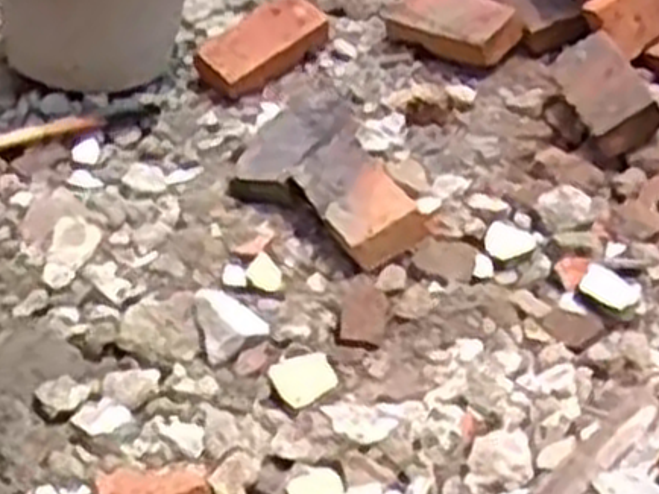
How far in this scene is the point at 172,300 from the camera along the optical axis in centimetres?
114.3

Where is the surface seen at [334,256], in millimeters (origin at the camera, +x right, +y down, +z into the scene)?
(6, 9, 1189)

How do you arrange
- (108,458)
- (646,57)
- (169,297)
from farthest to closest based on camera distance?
(646,57)
(169,297)
(108,458)

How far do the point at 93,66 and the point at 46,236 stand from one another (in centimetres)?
28.1

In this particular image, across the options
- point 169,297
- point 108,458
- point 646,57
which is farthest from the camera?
point 646,57

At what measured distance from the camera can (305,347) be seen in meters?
1.094

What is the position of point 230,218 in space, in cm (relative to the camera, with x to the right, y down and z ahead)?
(-10.6, -3.1, 126.8)

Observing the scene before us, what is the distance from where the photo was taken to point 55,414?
1.058 m

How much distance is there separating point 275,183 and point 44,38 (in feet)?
1.209

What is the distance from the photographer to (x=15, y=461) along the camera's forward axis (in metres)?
1.020

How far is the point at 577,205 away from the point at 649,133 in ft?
0.500

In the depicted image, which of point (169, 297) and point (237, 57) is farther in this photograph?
point (237, 57)

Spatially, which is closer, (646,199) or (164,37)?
(646,199)

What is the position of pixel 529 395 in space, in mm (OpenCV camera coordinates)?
(172, 128, 1008)

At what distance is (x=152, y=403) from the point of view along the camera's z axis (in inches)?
41.92

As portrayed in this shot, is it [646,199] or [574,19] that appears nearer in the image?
[646,199]

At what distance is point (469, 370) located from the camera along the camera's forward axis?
41.17 inches

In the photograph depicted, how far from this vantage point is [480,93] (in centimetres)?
141.5

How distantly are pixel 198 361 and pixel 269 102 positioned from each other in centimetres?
45.8

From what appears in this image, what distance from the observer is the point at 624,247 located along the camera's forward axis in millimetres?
1156

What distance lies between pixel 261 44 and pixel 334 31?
12.6cm

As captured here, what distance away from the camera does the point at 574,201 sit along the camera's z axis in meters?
1.173

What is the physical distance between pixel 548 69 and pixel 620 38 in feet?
0.306
